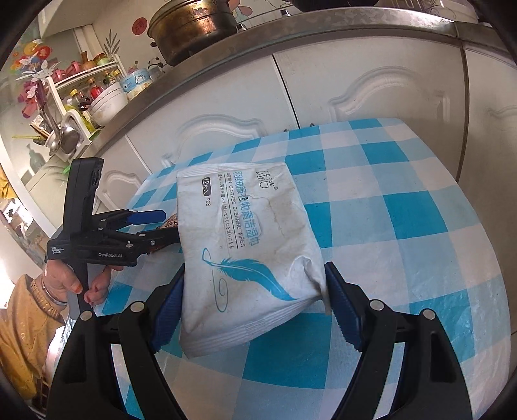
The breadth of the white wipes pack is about 76 mm.
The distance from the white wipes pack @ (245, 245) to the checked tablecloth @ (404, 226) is 138 mm.
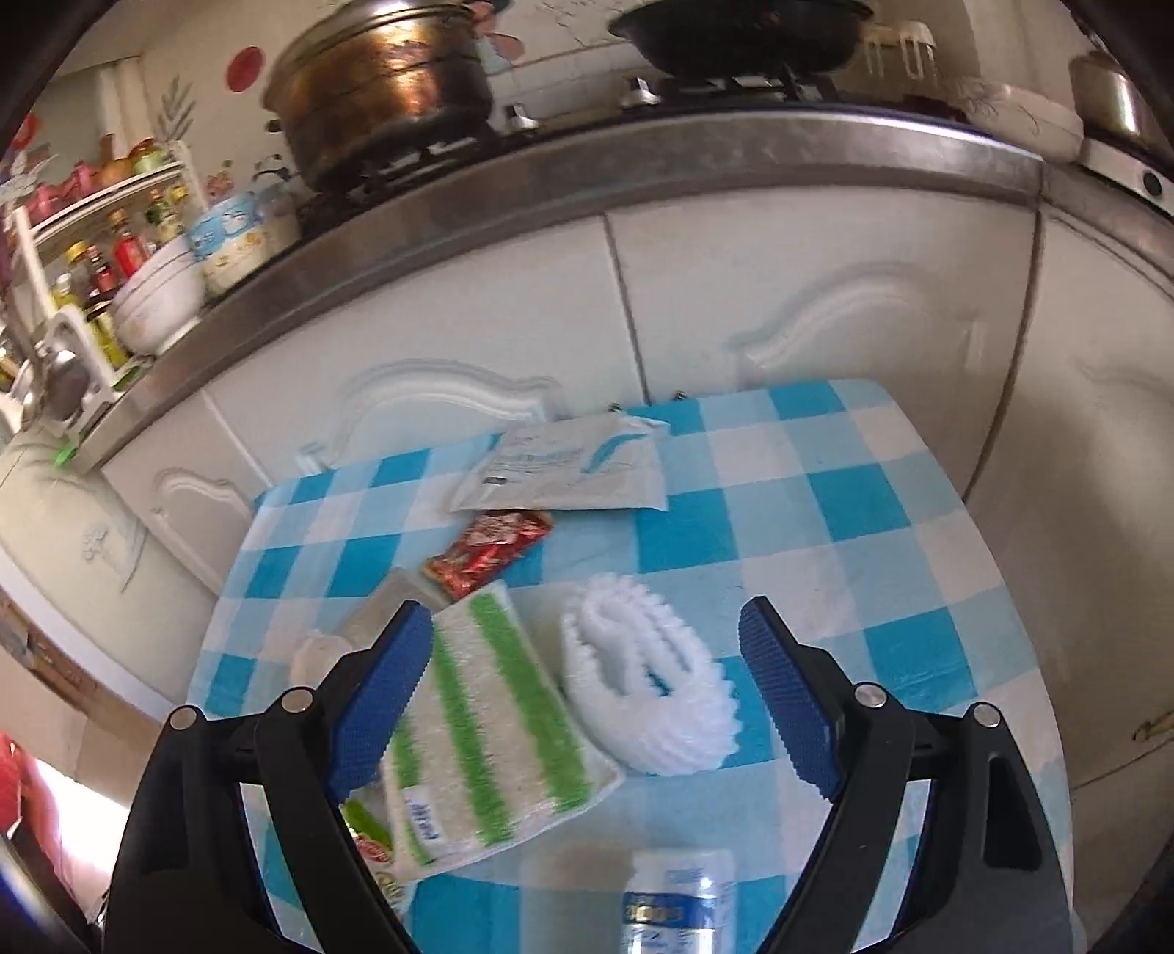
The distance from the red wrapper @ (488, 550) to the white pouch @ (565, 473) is 69 mm.
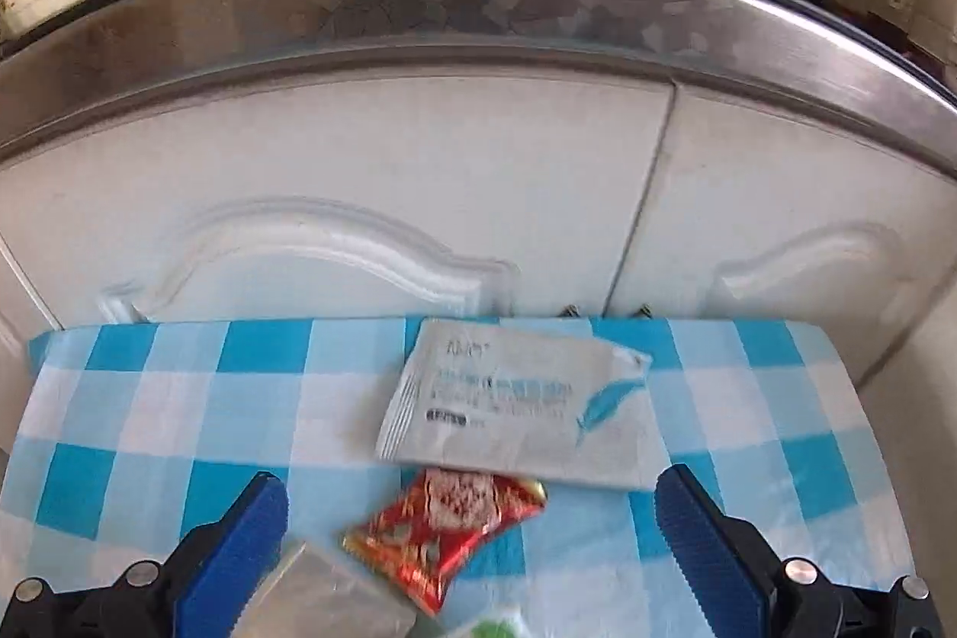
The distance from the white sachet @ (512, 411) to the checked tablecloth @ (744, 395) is 159 mm.
